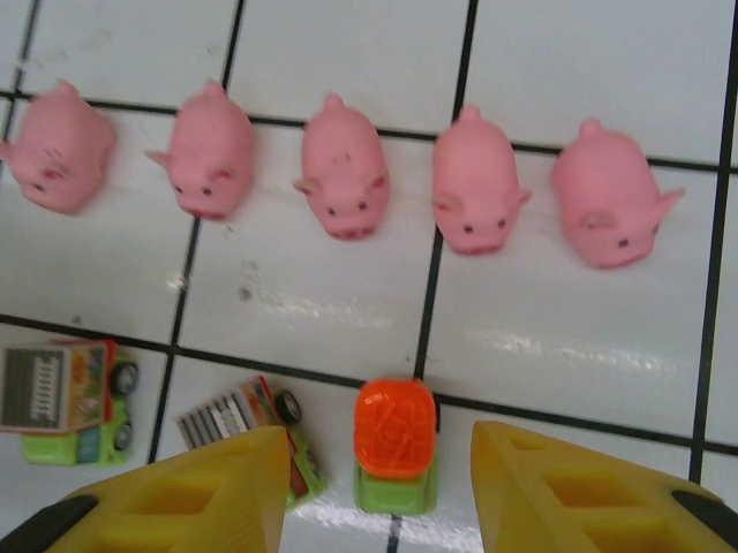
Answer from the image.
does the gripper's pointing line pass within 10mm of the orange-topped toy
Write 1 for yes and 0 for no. 0
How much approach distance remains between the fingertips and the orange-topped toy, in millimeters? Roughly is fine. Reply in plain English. Approx. 37mm.
